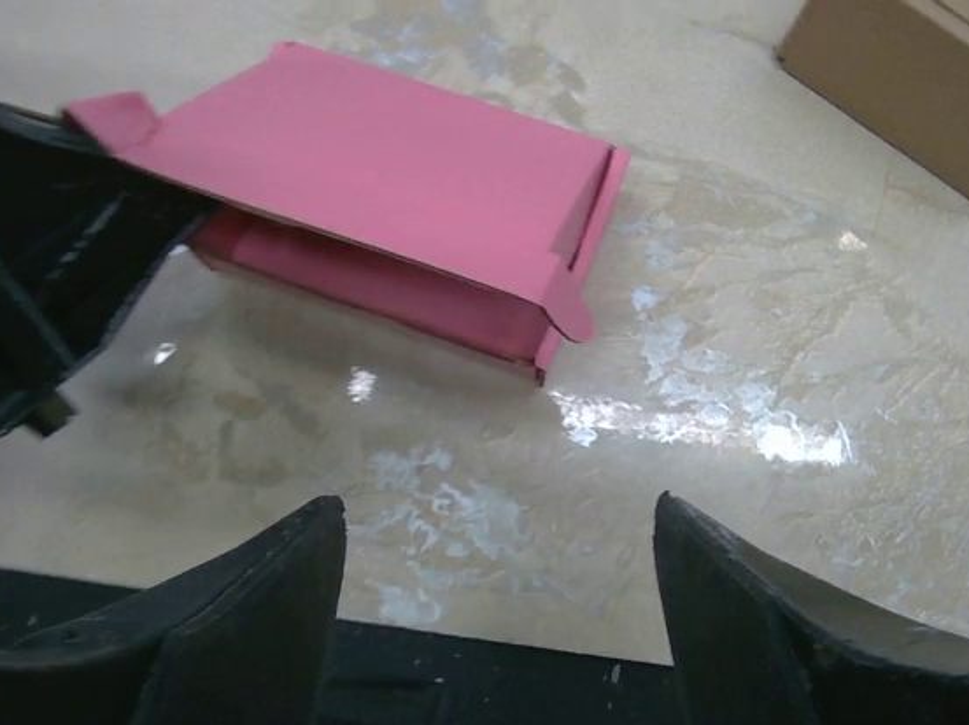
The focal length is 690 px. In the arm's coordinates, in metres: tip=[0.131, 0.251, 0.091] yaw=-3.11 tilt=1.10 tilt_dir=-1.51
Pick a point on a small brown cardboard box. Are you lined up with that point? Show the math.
Small brown cardboard box: at (948, 77)
Where the gripper would land, going straight down: (516, 540)
Offset right in the image ≈ 0.138 m
Offset up in the image ≈ 0.140 m
Image right, in the arm's axes = (cos(yaw), sin(yaw)) = (cos(-3.11), sin(-3.11)) = (-1.000, -0.032)
Image up, in the arm's axes = (-sin(yaw), cos(yaw)) = (0.032, -1.000)
Move = offset right × image right + offset up × image up = 0.138 × (-1.000, -0.032) + 0.140 × (0.032, -1.000) = (-0.134, -0.144) m
Goal = tip + move = (0.131, 0.251) + (-0.134, -0.144) = (-0.003, 0.107) m
Distance to move = √((-0.134)² + (-0.144)²) = 0.197 m
Lined up (within 0.02 m)? 0.197 ≥ 0.02, so no
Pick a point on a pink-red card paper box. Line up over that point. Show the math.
Pink-red card paper box: at (423, 205)
Where the gripper would land, going straight down: (516, 540)
Offset right in the image ≈ -0.020 m
Offset up in the image ≈ 0.078 m
Image right, in the arm's axes = (cos(yaw), sin(yaw)) = (cos(-3.11), sin(-3.11)) = (-1.000, -0.032)
Image up, in the arm's axes = (-sin(yaw), cos(yaw)) = (0.032, -1.000)
Move = offset right × image right + offset up × image up = -0.020 × (-1.000, -0.032) + 0.078 × (0.032, -1.000) = (0.022, -0.077) m
Goal = tip + move = (0.131, 0.251) + (0.022, -0.077) = (0.153, 0.174) m
Distance to move = √(0.022² + (-0.077)²) = 0.080 m
Lined up to begin with (within 0.02 m)? 0.080 ≥ 0.02, so no
